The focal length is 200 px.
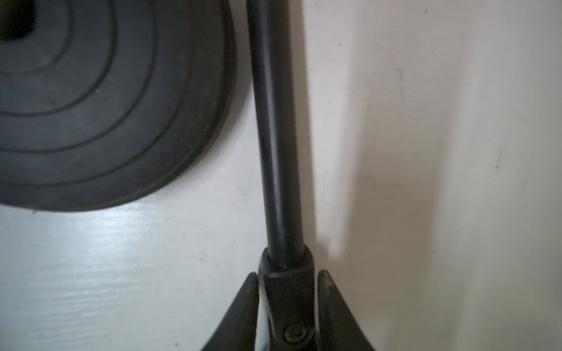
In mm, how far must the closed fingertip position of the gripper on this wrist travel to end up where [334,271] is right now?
31

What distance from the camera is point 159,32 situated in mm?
63

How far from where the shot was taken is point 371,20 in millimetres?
88

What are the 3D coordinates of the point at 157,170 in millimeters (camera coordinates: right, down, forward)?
(-47, 0, 71)

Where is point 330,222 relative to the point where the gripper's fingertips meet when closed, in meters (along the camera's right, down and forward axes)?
(0.023, -0.026, 0.009)

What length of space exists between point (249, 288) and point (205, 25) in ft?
0.30

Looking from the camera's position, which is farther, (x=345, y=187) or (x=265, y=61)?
(x=345, y=187)

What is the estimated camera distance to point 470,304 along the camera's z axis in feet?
0.46

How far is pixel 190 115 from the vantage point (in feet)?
0.23

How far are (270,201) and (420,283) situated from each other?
0.12 m

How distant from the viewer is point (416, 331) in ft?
0.44

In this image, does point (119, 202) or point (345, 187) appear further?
point (345, 187)

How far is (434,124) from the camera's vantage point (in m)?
0.11

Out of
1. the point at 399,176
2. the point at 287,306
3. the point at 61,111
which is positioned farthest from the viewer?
the point at 399,176

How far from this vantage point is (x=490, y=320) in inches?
5.90

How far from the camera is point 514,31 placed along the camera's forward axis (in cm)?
10.5

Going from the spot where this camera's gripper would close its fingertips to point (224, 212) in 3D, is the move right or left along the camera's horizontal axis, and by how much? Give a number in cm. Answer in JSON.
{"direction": "left", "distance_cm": 2.9}

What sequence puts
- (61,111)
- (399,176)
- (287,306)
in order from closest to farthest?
(61,111), (287,306), (399,176)

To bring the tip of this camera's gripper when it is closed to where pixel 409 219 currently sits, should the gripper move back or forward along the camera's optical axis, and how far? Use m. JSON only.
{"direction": "forward", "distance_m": 0.019}

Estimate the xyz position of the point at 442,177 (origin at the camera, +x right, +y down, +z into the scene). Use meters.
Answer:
(0.091, 0.003, 0.114)

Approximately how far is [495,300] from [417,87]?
0.17 metres

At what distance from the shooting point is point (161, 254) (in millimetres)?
89

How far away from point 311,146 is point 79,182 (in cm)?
8.8

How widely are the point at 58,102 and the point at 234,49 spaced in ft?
0.19

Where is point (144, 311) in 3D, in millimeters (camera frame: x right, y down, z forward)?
(-67, 62, 93)

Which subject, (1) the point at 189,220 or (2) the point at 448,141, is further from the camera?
(2) the point at 448,141

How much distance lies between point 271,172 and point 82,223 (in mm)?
80
